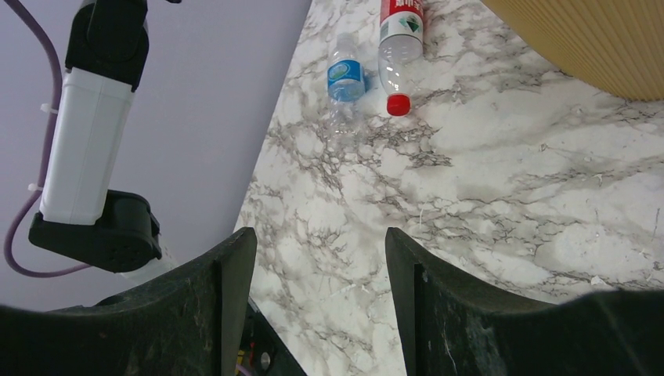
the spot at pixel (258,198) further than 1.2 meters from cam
no
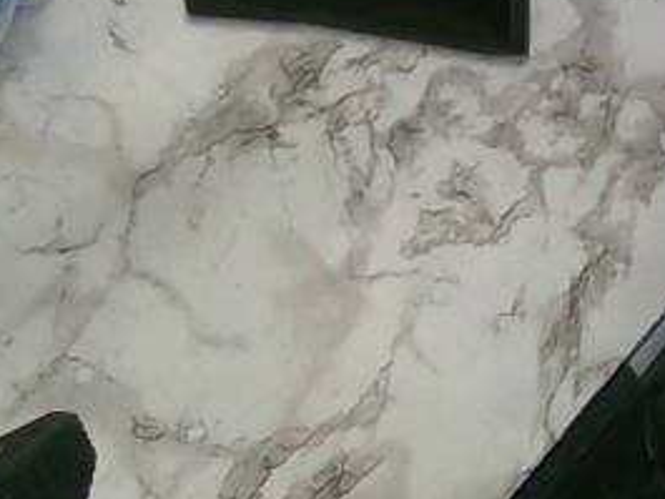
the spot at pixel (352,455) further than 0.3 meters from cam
yes
